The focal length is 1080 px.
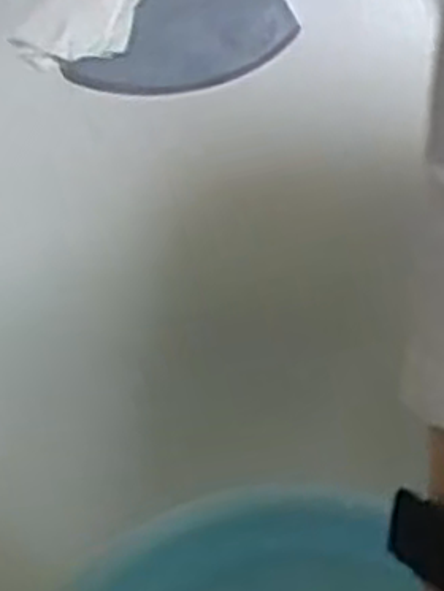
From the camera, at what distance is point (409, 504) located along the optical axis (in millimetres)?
321

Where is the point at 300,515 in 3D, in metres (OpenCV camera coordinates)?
(0.039, 0.110, 0.528)

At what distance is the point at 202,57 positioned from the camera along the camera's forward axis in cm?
59.3

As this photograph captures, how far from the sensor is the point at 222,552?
0.527 meters

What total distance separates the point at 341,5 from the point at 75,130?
0.526ft

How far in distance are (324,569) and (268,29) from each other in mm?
291

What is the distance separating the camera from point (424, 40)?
0.605m

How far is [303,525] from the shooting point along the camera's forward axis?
1.736ft

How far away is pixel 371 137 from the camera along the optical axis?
2.055ft

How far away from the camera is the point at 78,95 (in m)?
0.600

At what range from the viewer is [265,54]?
597mm

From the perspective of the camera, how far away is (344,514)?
52.8 centimetres

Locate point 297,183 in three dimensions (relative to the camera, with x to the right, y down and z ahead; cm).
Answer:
(4.4, -6.5, 63.1)

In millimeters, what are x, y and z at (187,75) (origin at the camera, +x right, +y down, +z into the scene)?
(-17, -117, 592)
